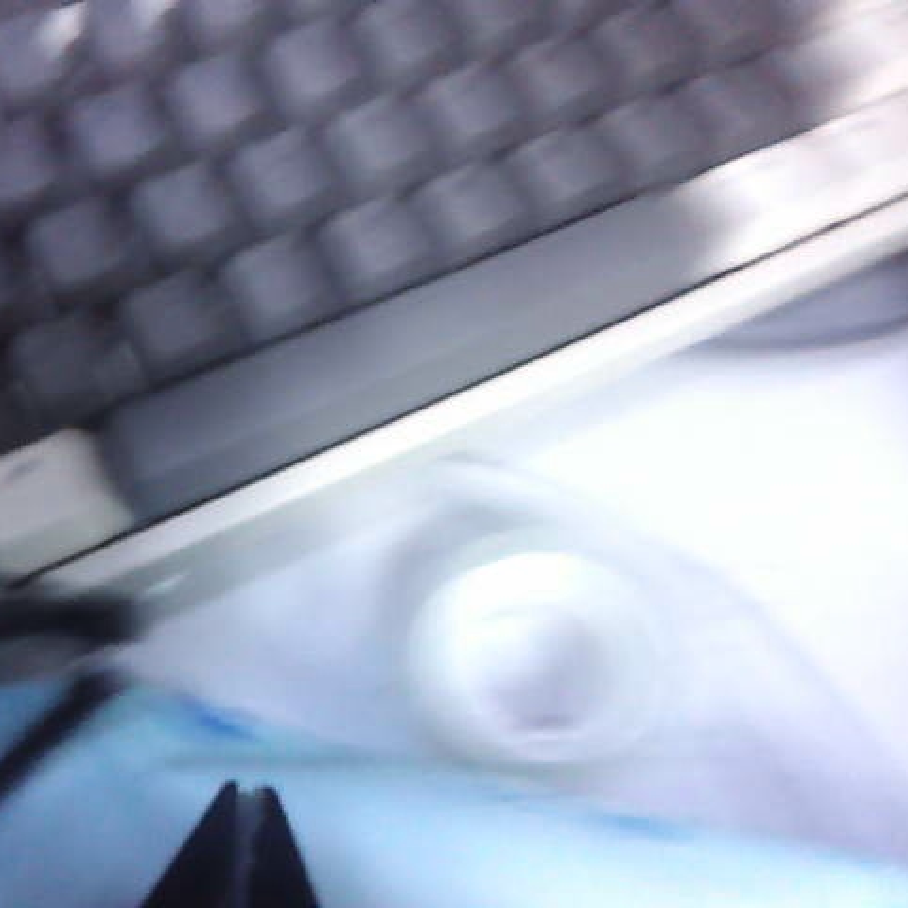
In the left-right direction, the keyboard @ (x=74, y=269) is displaced from the claw by 3.5 centimetres to the left.
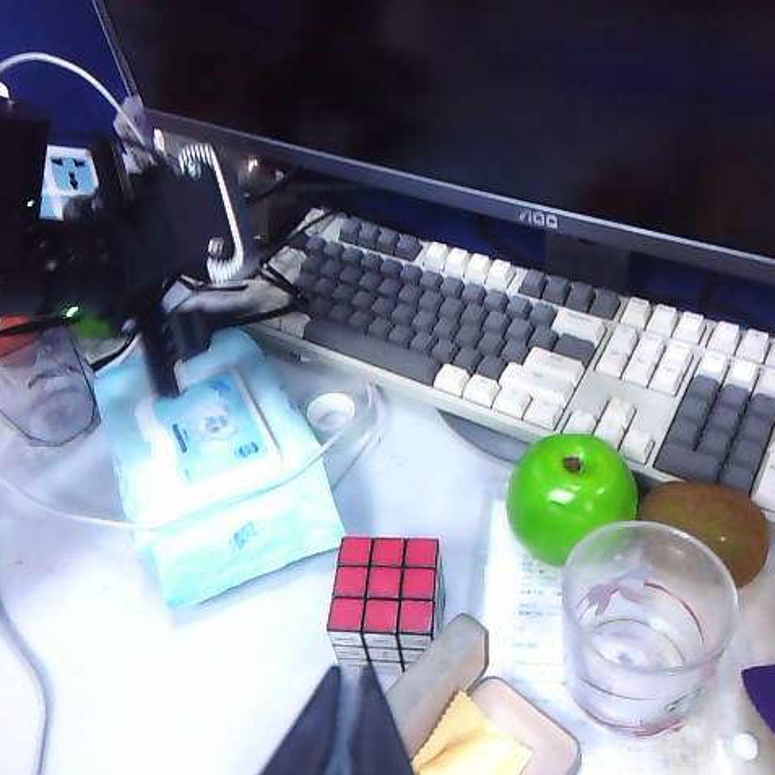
In the left-right direction, the wipes packet is displaced from the claw by 13.0 centimetres to the left.
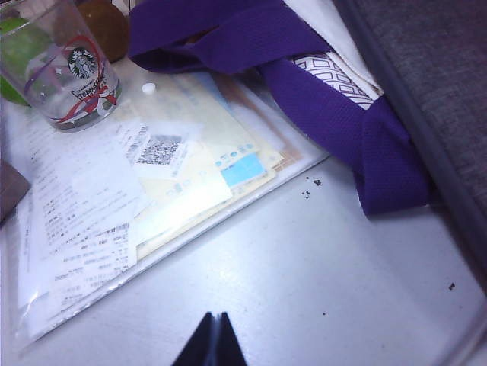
In the left-right direction, the purple strap @ (x=257, y=33) is displaced from the claw by 1.1 centimetres to the right.
